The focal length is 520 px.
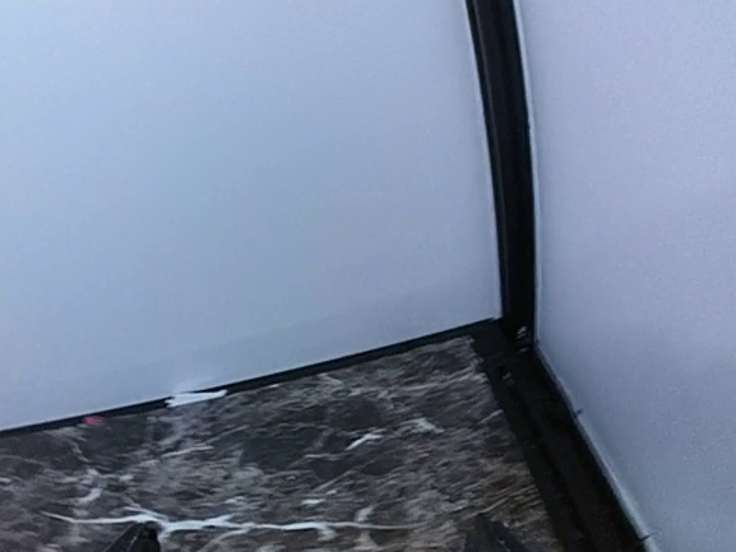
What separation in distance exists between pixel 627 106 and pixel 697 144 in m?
0.063

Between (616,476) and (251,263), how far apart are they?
1.201 feet

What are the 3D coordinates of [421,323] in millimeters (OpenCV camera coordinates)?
(54, 48, 523)

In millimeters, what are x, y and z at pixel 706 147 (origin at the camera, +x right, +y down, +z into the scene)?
(160, -60, 206)

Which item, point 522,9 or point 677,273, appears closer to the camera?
point 677,273

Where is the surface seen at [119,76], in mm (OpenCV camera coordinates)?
(-193, -160, 358)

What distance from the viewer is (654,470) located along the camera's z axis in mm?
311

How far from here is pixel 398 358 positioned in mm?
487

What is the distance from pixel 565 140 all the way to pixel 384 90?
14.7cm

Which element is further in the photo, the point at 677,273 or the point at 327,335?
the point at 327,335

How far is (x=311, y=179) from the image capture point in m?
0.430

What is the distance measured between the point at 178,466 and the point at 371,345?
224 mm

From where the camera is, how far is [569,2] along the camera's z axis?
11.10 inches

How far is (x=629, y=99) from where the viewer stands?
26.0 cm

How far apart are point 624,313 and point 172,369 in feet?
1.384

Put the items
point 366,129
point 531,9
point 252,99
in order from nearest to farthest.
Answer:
point 531,9 → point 252,99 → point 366,129

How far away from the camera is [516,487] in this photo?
345 millimetres

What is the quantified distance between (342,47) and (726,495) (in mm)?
399

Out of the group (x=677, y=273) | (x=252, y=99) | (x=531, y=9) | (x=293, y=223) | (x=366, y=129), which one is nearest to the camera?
(x=677, y=273)

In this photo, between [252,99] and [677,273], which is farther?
[252,99]

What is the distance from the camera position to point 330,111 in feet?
1.326

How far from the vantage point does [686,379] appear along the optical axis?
263mm

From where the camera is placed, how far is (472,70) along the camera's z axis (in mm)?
405
